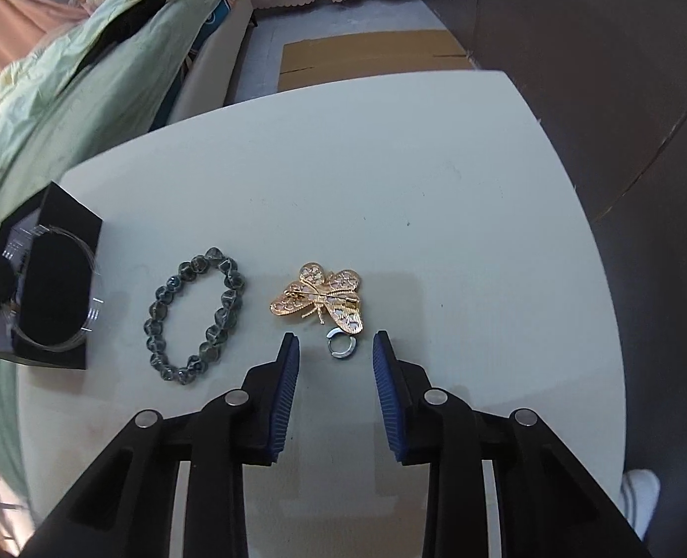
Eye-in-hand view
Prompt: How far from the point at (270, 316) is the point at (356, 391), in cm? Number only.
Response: 5.3

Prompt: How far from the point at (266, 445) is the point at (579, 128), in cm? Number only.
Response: 70.7

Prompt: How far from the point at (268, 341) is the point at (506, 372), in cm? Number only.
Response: 10.9

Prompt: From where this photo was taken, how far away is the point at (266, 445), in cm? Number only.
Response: 6.6

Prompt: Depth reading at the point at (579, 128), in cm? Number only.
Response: 42.5

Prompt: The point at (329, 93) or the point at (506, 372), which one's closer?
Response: point at (506, 372)

